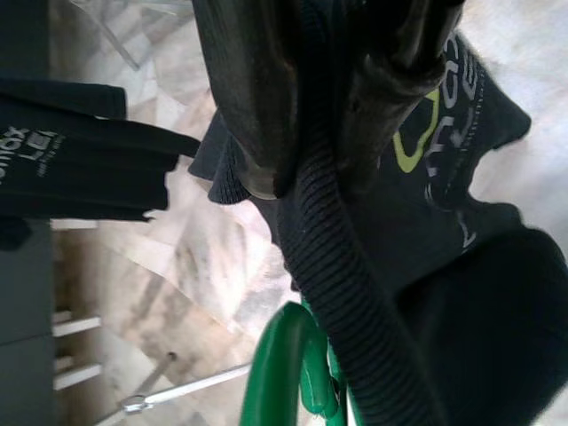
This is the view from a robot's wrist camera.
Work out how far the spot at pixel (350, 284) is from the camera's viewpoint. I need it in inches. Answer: around 2.7 inches
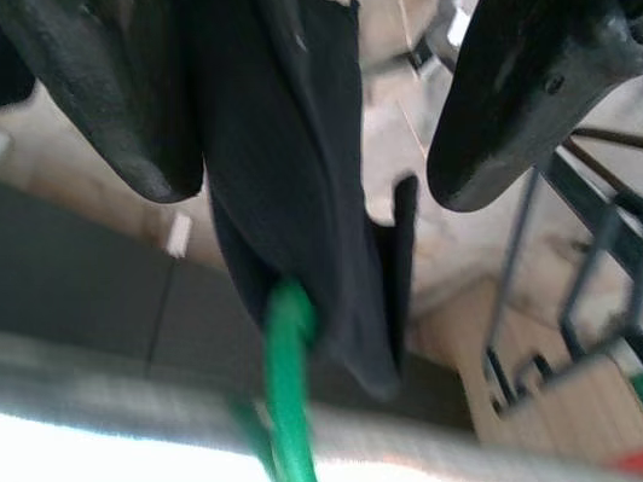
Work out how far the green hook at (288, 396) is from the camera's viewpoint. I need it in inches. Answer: around 2.7 inches
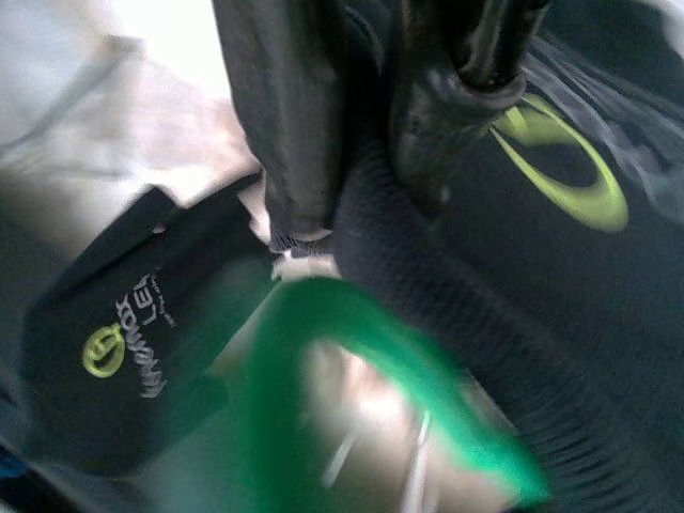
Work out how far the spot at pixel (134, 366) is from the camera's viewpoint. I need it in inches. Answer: around 28.6 inches
